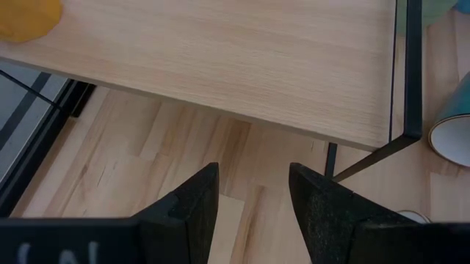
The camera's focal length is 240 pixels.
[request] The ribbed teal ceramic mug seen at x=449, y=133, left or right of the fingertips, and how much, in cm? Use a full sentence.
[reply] The TCP must translate sideways to align with the ribbed teal ceramic mug seen at x=449, y=133, by 26.5 cm right.
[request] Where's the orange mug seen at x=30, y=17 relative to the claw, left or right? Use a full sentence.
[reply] With the gripper as reference, the orange mug seen at x=30, y=17 sits to the left.
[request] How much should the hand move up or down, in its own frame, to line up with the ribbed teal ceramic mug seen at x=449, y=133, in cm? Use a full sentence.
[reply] The up/down move of the end effector in its own frame that lines it up with the ribbed teal ceramic mug seen at x=449, y=133 is 4.7 cm down.
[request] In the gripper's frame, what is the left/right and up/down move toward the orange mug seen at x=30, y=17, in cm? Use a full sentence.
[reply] The in-plane displacement from the gripper axis to the orange mug seen at x=30, y=17 amounts to 20.2 cm left and 8.3 cm up.
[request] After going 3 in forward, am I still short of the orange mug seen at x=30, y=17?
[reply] Yes
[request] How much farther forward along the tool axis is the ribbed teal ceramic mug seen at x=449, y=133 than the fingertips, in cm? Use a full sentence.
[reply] The remaining forward travel before the fingers are even with the ribbed teal ceramic mug seen at x=449, y=133 is 19.2 cm.
